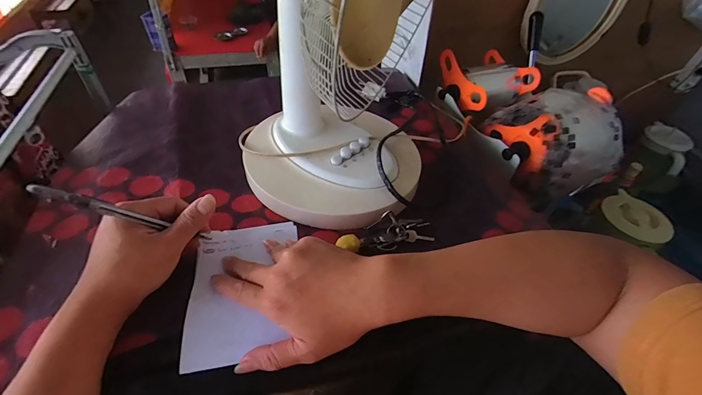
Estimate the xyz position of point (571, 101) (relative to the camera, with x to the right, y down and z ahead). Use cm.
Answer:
(34.9, -15.3, 53.3)

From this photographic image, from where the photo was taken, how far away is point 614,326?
29.6cm

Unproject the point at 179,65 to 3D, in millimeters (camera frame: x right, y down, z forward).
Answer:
(-916, -708, 1803)

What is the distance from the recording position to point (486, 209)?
0.432 m

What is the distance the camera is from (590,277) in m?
0.291

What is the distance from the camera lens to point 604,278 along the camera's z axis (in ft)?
0.962

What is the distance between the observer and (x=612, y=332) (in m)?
0.297

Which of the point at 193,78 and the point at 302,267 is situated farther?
the point at 193,78

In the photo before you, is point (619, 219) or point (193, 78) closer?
point (619, 219)

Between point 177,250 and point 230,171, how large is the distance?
0.175 metres

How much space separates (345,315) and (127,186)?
13.59 inches

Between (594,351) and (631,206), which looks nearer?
(594,351)

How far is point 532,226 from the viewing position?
17.11 inches

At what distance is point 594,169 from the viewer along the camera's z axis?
53.4cm

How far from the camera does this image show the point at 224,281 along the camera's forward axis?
327 millimetres

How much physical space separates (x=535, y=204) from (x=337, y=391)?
1036mm

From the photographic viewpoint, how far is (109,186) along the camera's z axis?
0.433 meters

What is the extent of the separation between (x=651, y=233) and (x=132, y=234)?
1.040 meters

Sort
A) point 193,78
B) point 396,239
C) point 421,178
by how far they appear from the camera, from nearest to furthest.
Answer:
1. point 396,239
2. point 421,178
3. point 193,78

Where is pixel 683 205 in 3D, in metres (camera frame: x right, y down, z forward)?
(1.157, 0.029, 1.173)

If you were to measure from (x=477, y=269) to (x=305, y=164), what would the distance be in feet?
0.804

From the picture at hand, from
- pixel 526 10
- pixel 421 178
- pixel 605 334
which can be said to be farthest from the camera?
pixel 526 10

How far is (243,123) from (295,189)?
0.214m
